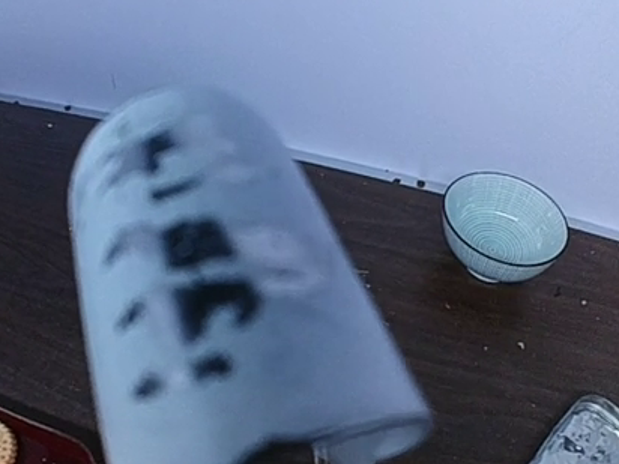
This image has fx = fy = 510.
Pixel <579, 0> has a depth from the camera of 14.4 in.
Pixel <284, 20> has a depth from the camera of 18.4 in.
Pixel <141, 35> has a depth from the camera of 20.7 in.
Pixel <537, 221> has a depth from the camera of 16.8 in.
Pixel <48, 0> has a depth from the camera of 20.8 in.
Pixel <612, 228> has a depth from the camera of 19.4 in.
